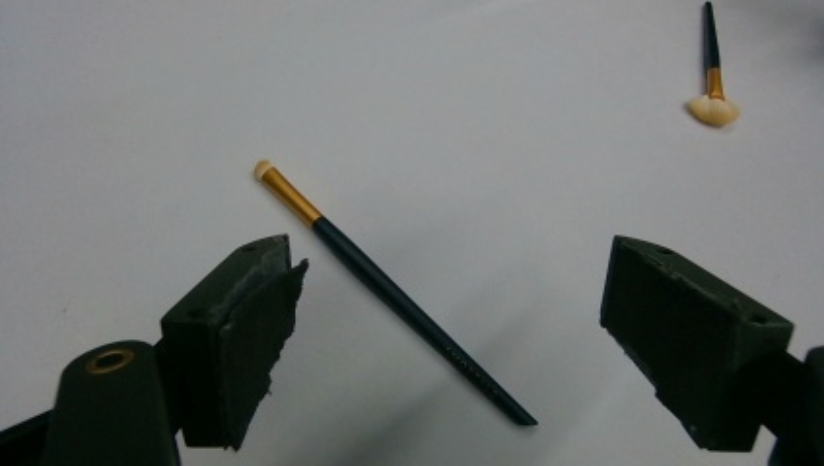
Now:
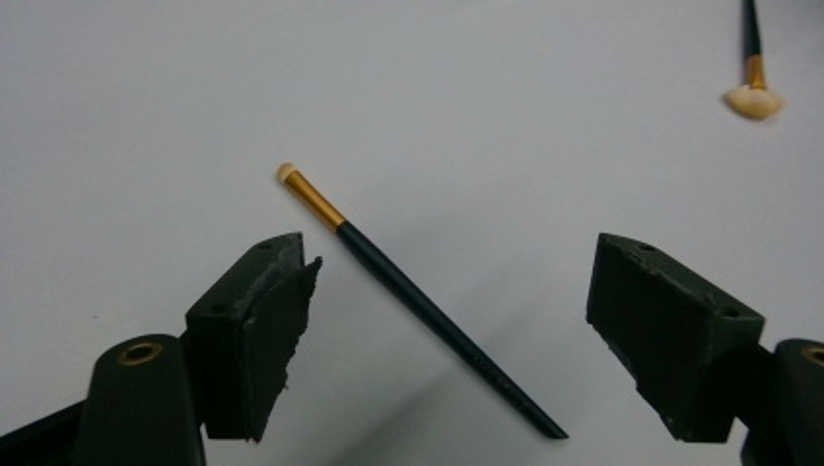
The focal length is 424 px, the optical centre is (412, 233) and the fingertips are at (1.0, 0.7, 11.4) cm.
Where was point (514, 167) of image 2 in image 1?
[494, 173]
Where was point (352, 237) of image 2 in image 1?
[329, 233]
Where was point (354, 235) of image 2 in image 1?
[331, 231]
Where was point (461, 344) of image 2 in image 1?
[450, 350]
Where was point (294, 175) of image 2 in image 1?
[271, 172]
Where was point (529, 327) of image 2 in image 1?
[526, 336]
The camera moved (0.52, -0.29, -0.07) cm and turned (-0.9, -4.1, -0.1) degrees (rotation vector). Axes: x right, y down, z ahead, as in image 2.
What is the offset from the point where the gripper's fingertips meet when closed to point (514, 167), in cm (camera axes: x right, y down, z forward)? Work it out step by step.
Same point in image 1: (494, 173)
Lens distortion: small, but the shift is too small to rely on once the turn is undone
Depth ~ 20.3 cm
Right of the camera = (x - centre x) * depth / focal length = (514 - 412) * 20.3 / 424 = 4.9 cm
Down from the camera = (y - centre y) * depth / focal length = (167 - 233) * 20.3 / 424 = -3.2 cm
From the fingertips = (right, down, depth) - fingertips = (4.9, -3.2, 20.3) - (1.0, 0.7, 11.4) = (3.9, -3.9, 8.9) cm
Would the fingertips close on that exact spot? no
